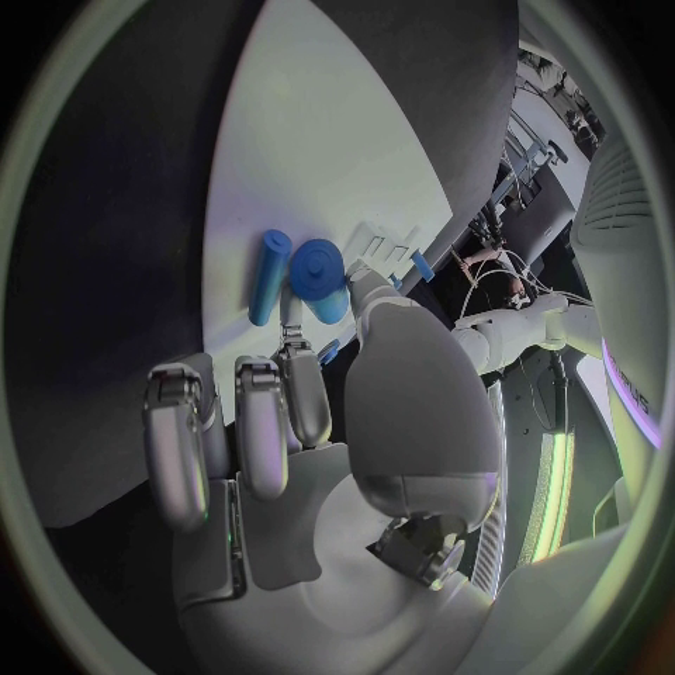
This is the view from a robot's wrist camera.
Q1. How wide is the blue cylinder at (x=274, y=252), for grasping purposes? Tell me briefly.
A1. The blue cylinder at (x=274, y=252): about 0.5 inches.

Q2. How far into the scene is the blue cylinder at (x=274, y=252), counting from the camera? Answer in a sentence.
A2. That's 3.0 inches.

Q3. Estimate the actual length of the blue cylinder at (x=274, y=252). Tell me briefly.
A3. close to 1.9 inches

